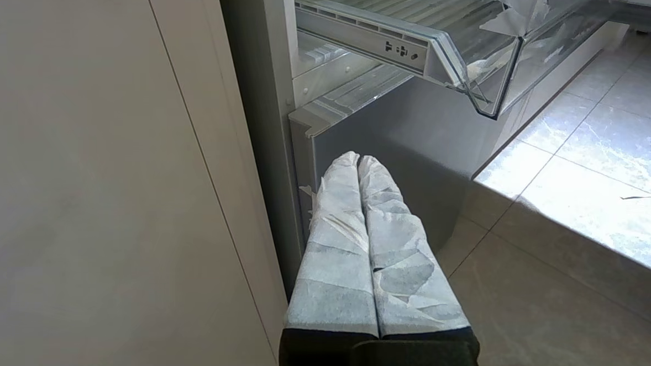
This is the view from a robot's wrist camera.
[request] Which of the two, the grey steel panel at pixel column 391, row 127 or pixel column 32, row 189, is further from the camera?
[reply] Looks like the grey steel panel at pixel column 391, row 127.
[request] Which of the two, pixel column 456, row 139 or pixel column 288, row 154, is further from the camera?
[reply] Looks like pixel column 456, row 139.
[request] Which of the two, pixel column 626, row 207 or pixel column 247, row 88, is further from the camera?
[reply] Looks like pixel column 626, row 207.
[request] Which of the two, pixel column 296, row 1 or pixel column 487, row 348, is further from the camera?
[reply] Looks like pixel column 487, row 348.
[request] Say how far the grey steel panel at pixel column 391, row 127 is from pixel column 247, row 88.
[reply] About 23.4 centimeters.
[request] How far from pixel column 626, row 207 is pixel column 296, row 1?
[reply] Roughly 160.7 centimeters in a straight line.
